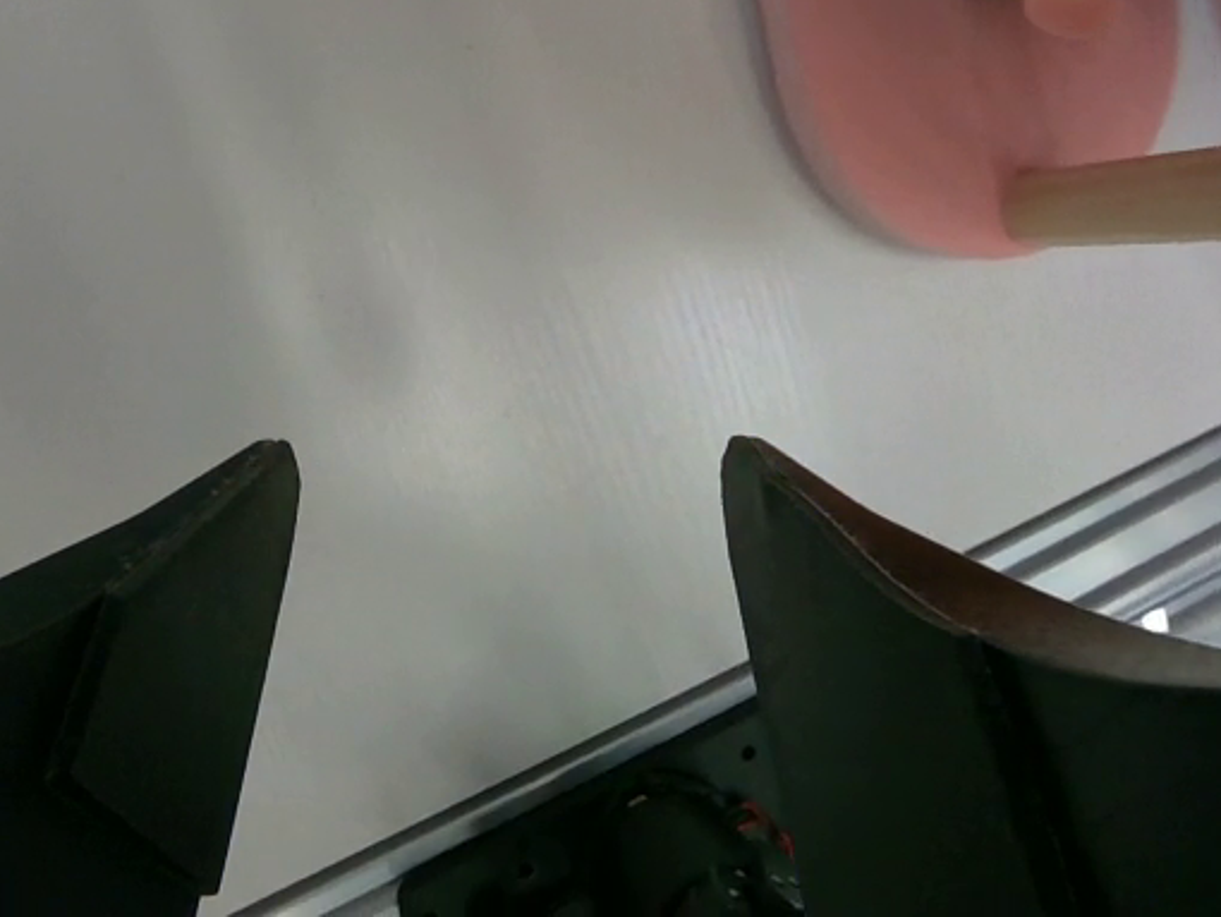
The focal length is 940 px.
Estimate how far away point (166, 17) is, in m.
0.310
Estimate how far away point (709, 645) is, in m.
0.380
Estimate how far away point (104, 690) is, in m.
0.081
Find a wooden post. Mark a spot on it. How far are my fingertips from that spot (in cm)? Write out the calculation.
Where the fingertips would meet: at (506, 464), depth: about 14.9 cm
Wooden post: at (1193, 197), depth: about 29.1 cm
Forward = object depth - fingertip depth = 29.1 - 14.9 = 14.2 cm
Right of the fingertips: about 21.7 cm
Down from the fingertips: about -6.5 cm
Total distance = sqrt(forward^2 + right^2 + down^2) = sqrt(14.2^2 + 21.7^2 + (-6.5)^2) = 26.7 cm
